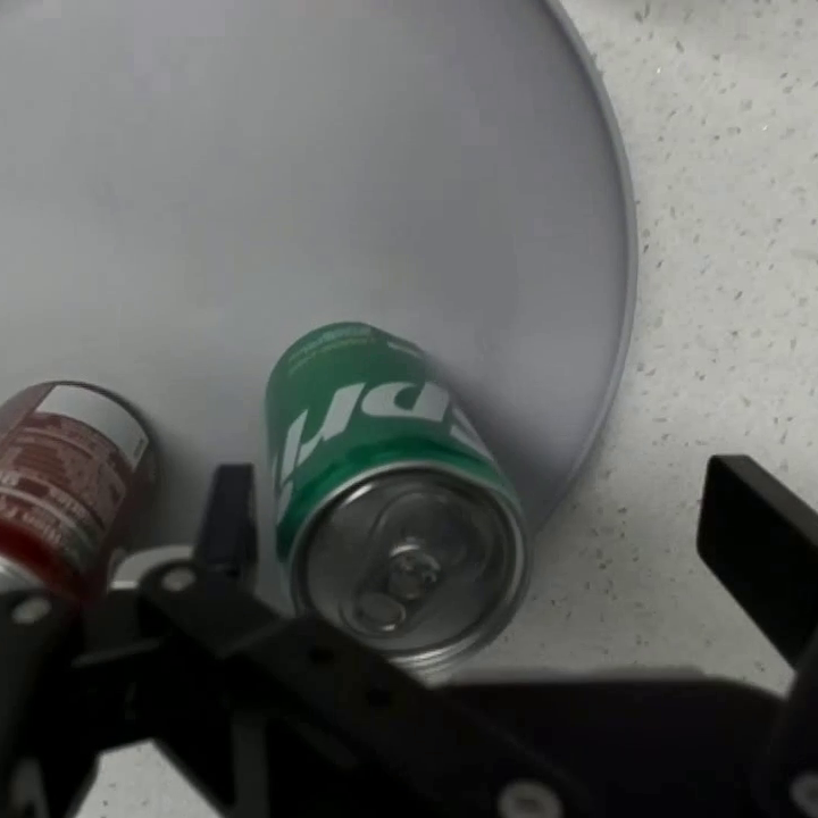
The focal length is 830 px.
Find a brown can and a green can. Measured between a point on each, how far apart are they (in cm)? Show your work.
Brown can: pixel (15, 520), depth ≈ 18.6 cm
Green can: pixel (399, 518), depth ≈ 17.6 cm
Offset in the image plane ≈ 8.5 cm
Depth offset = 18.6 - 17.6 = 1.0 cm
Distance = sqrt(offset in the image plane^2 + depth offset^2) = sqrt(8.5^2 + 1.0^2) = 8.6 cm
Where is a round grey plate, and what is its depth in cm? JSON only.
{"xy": [85, 189], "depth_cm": 25.6}
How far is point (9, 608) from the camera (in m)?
0.107
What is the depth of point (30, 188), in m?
0.254
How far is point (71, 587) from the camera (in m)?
0.187
